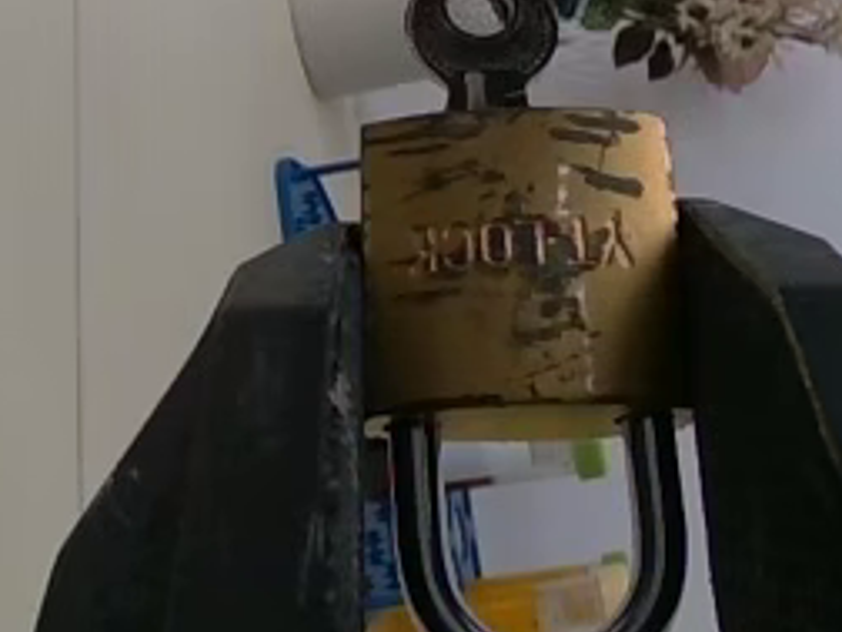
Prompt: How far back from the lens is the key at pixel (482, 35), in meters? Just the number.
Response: 0.111

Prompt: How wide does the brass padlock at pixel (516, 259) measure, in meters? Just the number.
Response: 0.023

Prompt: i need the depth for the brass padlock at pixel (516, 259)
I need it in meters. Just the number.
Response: 0.095

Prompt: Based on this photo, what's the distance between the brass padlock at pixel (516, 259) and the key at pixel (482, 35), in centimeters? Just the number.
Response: 2.4

